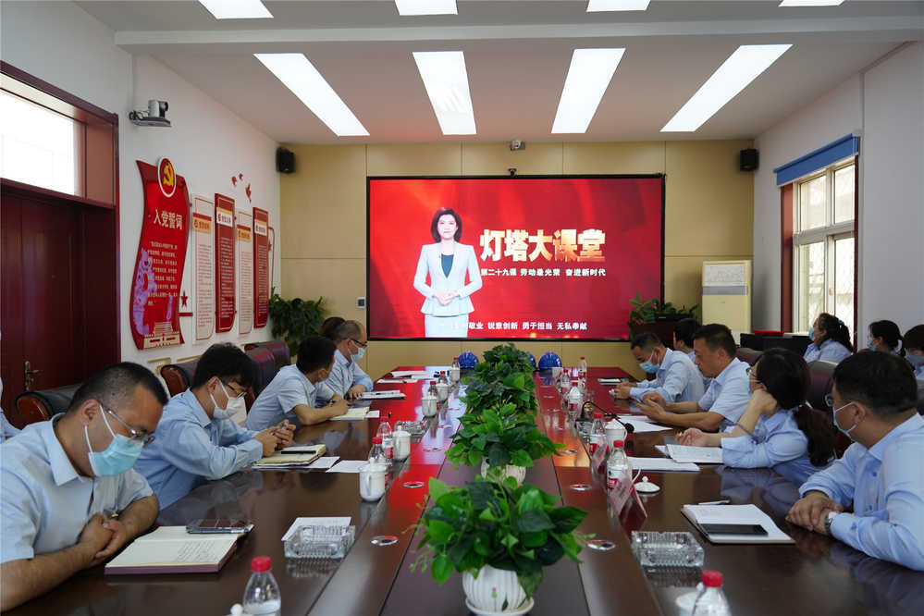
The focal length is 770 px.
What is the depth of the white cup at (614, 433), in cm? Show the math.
Edge pixels: (615, 419), (615, 447)
Real span ≈ 11.3 cm
Span in pixels = 447 − 419 = 28 px
Distance from the camera = focal length × real span / span in pixels = 770 × 11.3 / 28 = 310.8 cm
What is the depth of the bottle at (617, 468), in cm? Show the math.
Edge pixels: (614, 440), (614, 488)
Real span ≈ 14.5 cm
Span in pixels = 488 − 440 = 48 px
Distance from the camera = focal length × real span / span in pixels = 770 × 14.5 / 48 = 232.6 cm
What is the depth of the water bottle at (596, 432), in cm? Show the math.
Edge pixels: (594, 415), (593, 454)
Real span ≈ 14.9 cm
Span in pixels = √((594 − 593)² + (454 − 415)²) = 39 px
Distance from the camera = focal length × real span / span in pixels = 770 × 14.9 / 39 = 294.2 cm
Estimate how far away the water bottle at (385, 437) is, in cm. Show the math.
Edge pixels: (386, 421), (386, 458)
Real span ≈ 13.7 cm
Span in pixels = 458 − 421 = 37 px
Distance from the camera = focal length × real span / span in pixels = 770 × 13.7 / 37 = 285.1 cm
